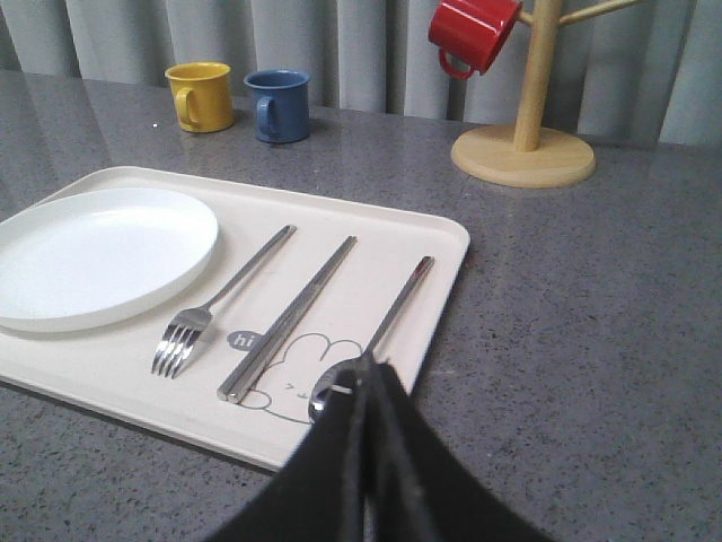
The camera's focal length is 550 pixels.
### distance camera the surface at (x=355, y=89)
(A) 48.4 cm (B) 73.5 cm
(B) 73.5 cm

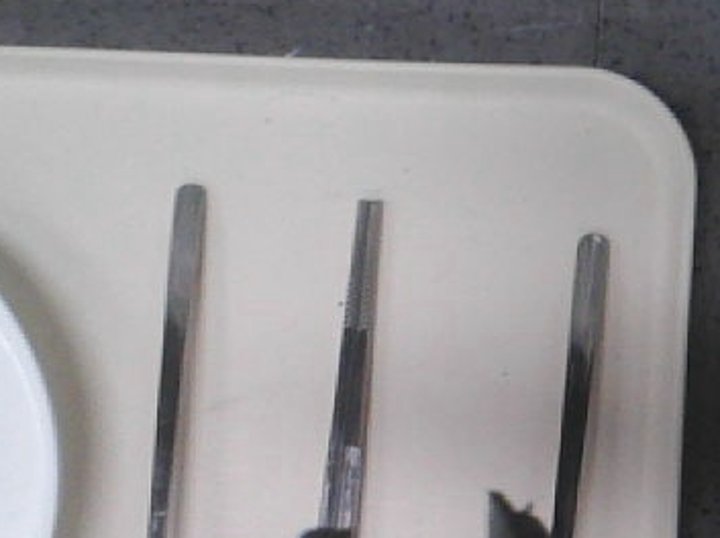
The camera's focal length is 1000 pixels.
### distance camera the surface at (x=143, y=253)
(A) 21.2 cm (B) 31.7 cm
(B) 31.7 cm

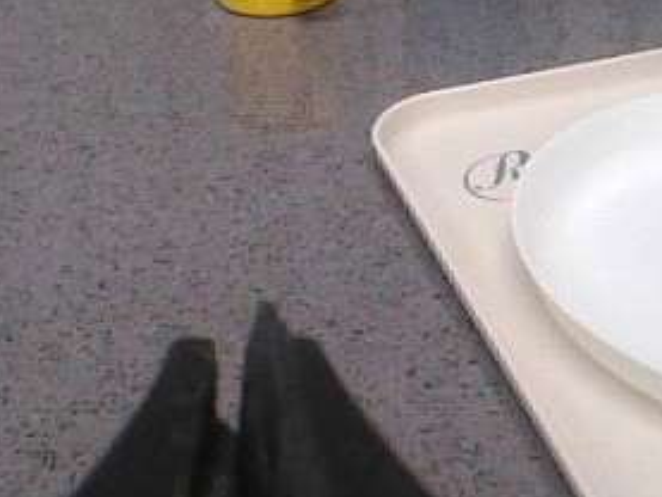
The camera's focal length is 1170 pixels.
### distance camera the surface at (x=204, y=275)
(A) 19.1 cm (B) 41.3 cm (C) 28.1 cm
(B) 41.3 cm

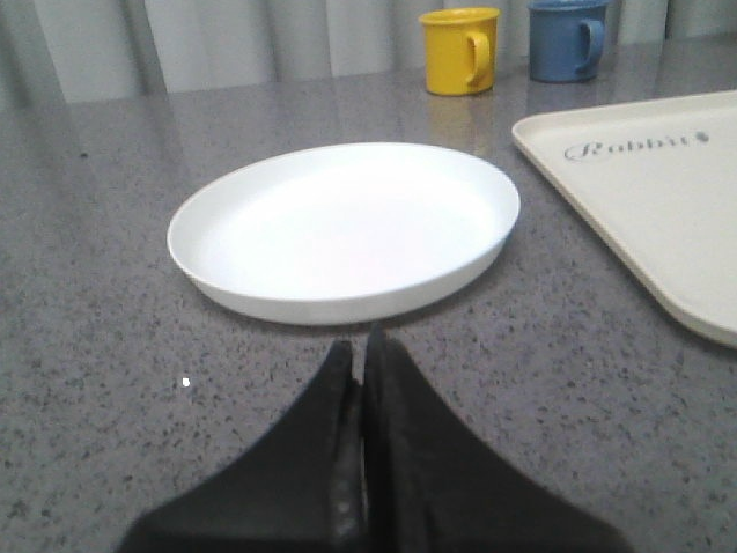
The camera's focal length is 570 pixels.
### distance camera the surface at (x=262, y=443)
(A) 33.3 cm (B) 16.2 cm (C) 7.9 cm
(C) 7.9 cm

